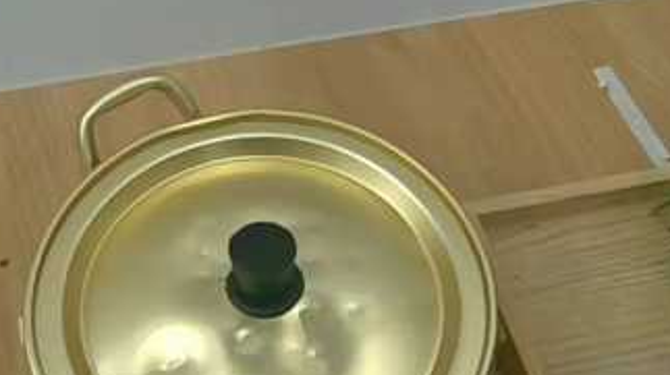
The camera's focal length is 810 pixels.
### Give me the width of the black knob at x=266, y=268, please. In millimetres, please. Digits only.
24

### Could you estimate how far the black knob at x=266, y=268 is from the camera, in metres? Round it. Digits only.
0.27

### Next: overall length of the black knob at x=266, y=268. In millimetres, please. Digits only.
34

